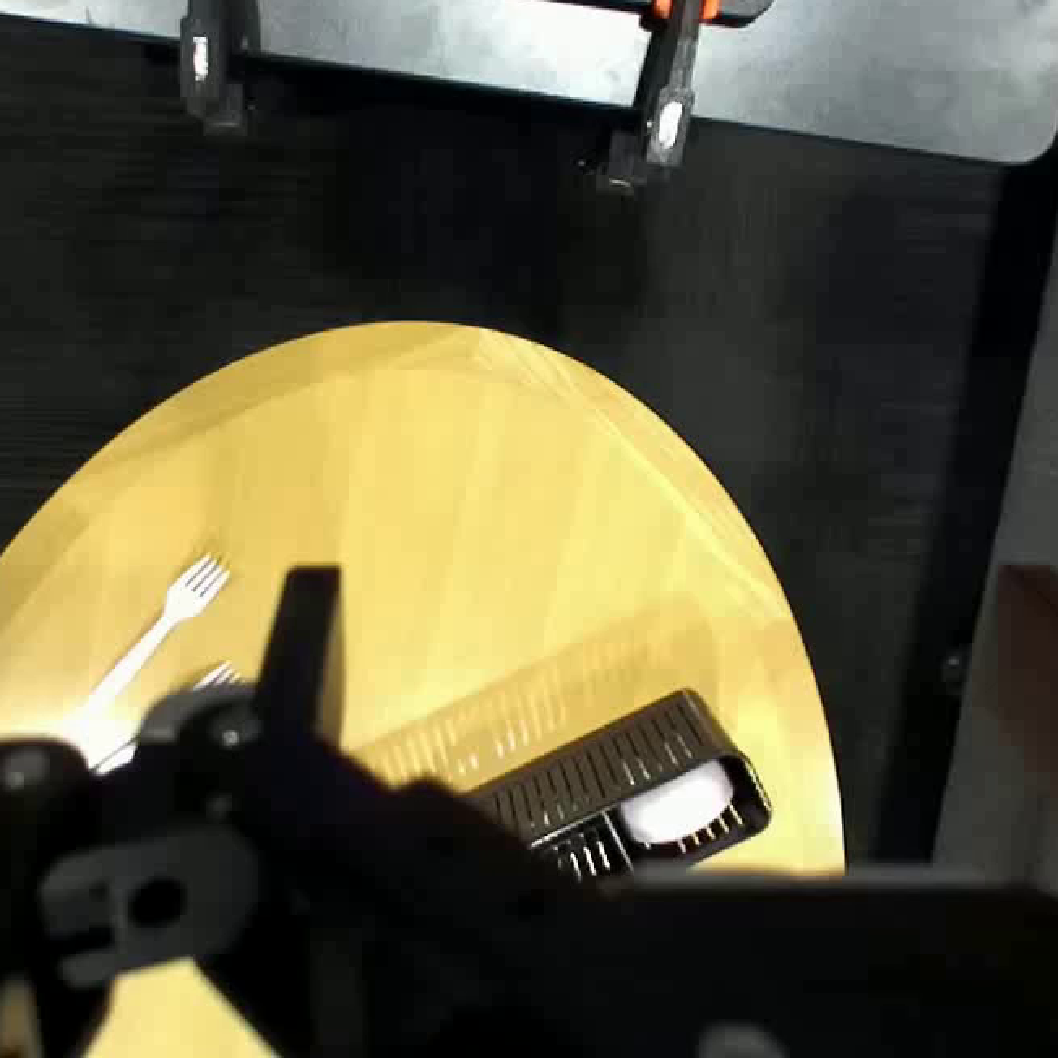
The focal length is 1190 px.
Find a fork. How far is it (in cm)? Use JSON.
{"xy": [192, 589], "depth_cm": 80.7}
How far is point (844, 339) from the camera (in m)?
1.413
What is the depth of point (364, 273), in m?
1.331
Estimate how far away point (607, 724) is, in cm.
84.5
